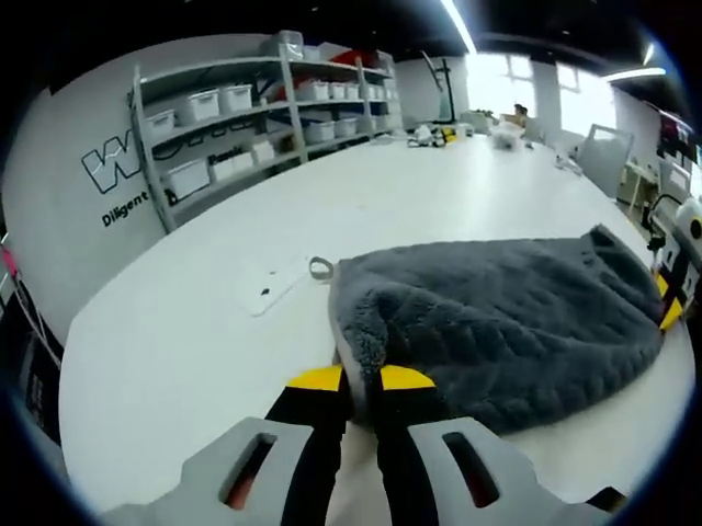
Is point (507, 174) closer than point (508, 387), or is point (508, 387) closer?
point (508, 387)

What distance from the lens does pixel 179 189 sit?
148.6 centimetres

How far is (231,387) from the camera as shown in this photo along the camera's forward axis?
0.496 feet

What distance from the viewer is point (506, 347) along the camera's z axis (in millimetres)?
112

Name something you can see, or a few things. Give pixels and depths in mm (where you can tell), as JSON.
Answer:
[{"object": "flat white tag", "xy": [272, 289], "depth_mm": 251}, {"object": "grey plush towel", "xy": [505, 318]}, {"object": "white table", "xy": [187, 362], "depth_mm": 174}]

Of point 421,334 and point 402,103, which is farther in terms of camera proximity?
point 402,103

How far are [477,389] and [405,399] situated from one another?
0.059 metres

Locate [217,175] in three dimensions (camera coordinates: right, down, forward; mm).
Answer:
(-1274, -807, 1784)

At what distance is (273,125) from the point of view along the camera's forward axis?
2.477 metres

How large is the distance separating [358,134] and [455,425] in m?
3.558

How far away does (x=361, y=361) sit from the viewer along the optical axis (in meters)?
0.102

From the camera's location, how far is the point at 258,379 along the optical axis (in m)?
0.157

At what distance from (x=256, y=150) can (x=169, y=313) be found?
2.342m

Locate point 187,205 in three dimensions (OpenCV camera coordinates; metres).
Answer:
(-1.346, -0.459, 1.471)

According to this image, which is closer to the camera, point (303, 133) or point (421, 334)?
point (421, 334)

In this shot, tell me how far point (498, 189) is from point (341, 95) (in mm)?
3055

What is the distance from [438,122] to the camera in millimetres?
1693

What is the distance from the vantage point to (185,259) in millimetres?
376
